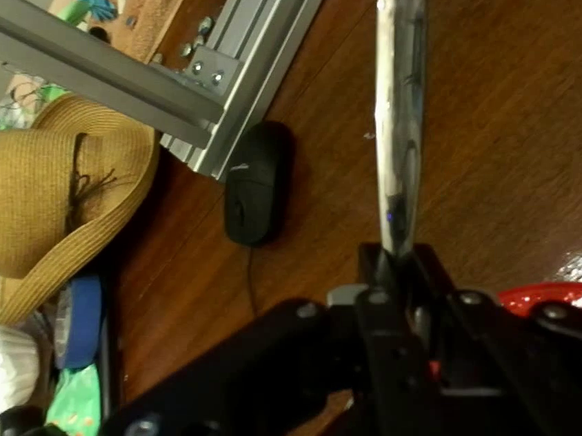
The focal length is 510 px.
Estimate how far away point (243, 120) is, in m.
0.431
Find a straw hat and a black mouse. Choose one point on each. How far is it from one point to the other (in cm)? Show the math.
Straw hat: pixel (63, 182), depth ≈ 50.2 cm
Black mouse: pixel (258, 169), depth ≈ 38.7 cm
Offset in the image plane ≈ 20.4 cm
Depth offset = 50.2 - 38.7 = 11.5 cm
Straight-line distance = √(offset in the image plane² + depth offset²) = √(20.4² + 11.5²) = 23.4 cm
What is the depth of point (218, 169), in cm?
44.0
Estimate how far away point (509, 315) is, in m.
0.122
